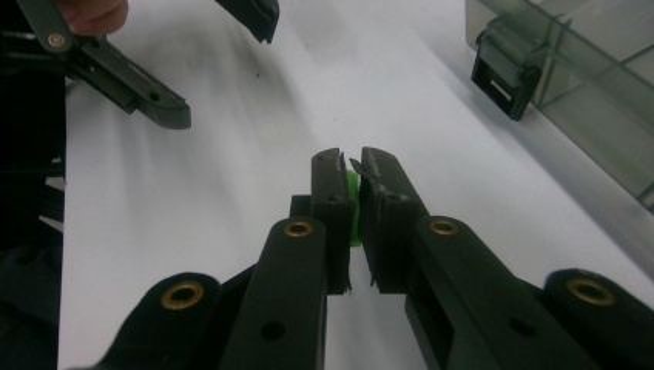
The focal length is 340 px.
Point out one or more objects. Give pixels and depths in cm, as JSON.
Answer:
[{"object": "black latch", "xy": [506, 73], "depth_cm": 11.4}]

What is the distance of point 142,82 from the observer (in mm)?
124

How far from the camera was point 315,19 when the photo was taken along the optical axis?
203 mm

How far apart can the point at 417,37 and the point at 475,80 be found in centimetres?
4.8

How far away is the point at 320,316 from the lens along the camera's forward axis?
0.053m

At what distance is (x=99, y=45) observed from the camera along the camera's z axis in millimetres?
123

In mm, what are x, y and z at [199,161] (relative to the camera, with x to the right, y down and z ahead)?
(-71, -13, 187)

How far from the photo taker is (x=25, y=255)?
0.232 m

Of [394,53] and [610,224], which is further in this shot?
[394,53]

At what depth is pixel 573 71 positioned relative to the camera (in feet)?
0.318

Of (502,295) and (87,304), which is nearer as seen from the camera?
(502,295)

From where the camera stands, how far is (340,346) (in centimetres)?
11.8

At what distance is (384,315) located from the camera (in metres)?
0.118

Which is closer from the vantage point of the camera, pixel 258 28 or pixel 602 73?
pixel 602 73

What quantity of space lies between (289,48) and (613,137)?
0.162m

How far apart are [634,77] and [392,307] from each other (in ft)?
0.309

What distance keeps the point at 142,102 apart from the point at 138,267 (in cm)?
9.0

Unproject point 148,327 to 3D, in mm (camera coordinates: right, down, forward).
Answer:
(-28, 22, 52)
